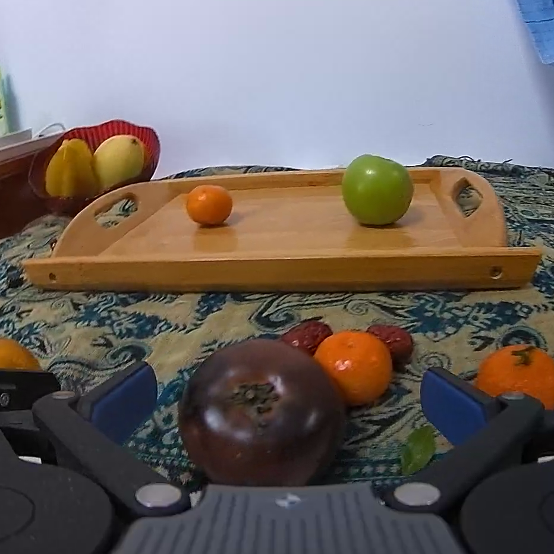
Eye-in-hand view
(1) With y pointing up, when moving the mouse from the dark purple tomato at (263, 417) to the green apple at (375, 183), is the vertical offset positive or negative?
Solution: Positive.
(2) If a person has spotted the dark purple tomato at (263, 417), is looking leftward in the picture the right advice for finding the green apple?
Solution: No.
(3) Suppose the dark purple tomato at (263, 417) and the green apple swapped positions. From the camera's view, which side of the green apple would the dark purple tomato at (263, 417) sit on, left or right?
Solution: Right.
